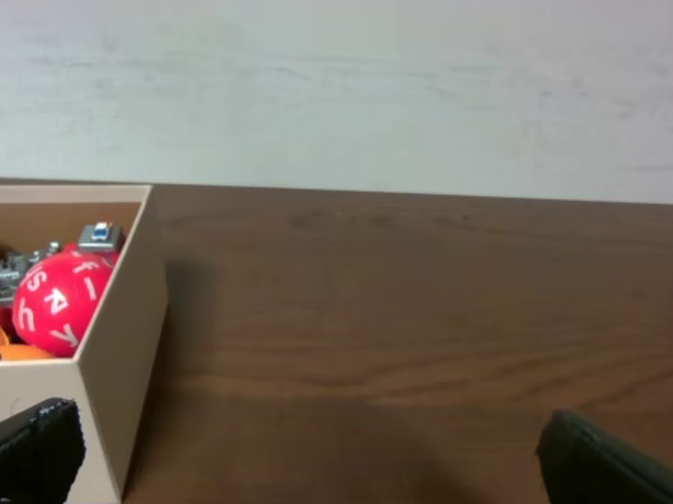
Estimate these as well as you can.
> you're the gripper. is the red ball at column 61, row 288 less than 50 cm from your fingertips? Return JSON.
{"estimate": true}
